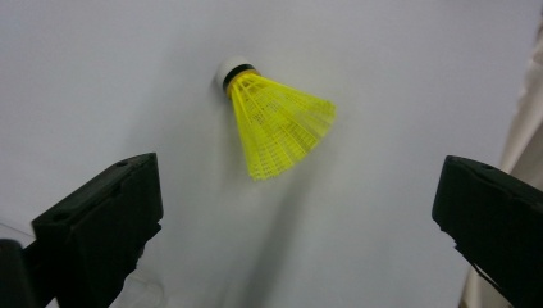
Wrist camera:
Operator: How far back from the lens is pixel <470, 25>?
Robot: 20.9 centimetres
Operator: What depth does the camera see pixel <333, 284> at?
Robot: 18.7 centimetres
Operator: How far does the camera sit from pixel <164, 119>?
Robot: 20.0 centimetres
Operator: Distance of pixel <211, 96> from the lens?
Robot: 20.2 centimetres
Operator: What's the range from the camera to pixel <264, 26>?
Robot: 20.9 centimetres
